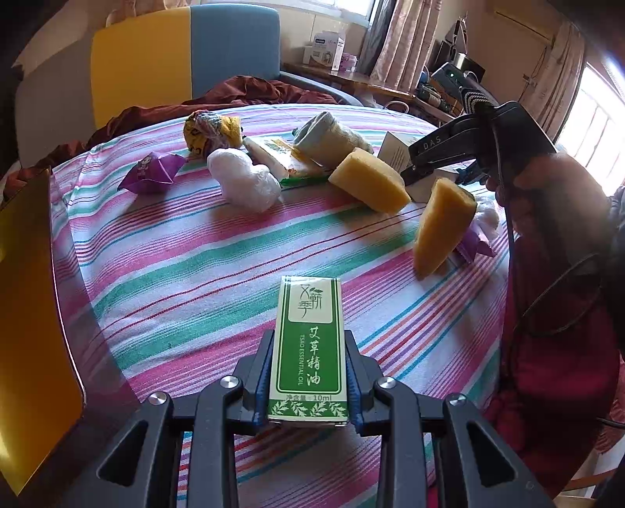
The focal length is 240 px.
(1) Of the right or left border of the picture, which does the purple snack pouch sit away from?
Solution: right
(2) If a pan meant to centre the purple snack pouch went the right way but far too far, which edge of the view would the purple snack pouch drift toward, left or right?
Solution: right
